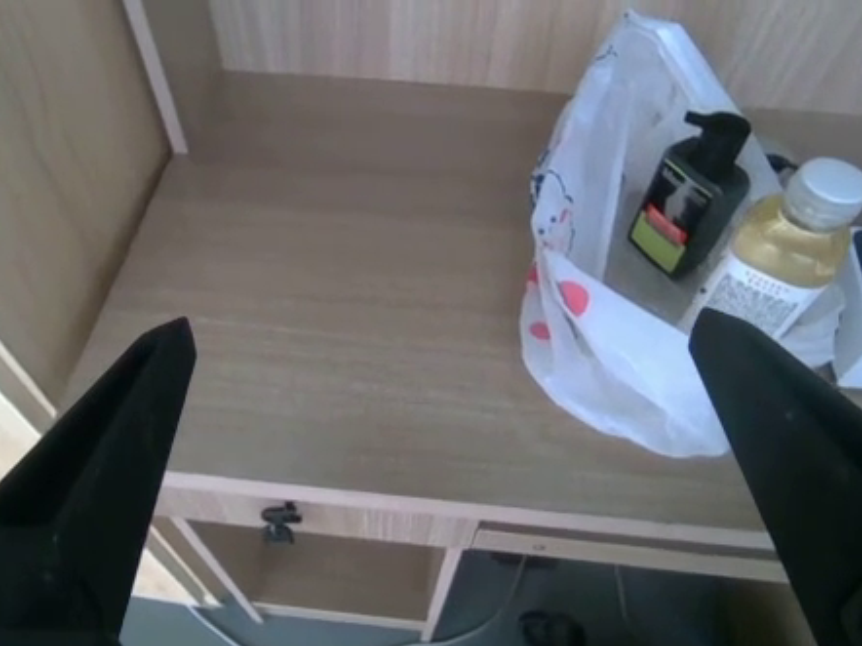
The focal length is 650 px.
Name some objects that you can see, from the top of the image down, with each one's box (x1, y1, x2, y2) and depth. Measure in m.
1. white plastic bag: [521, 12, 842, 457], 0.435 m
2. black pump bottle: [628, 111, 751, 277], 0.476 m

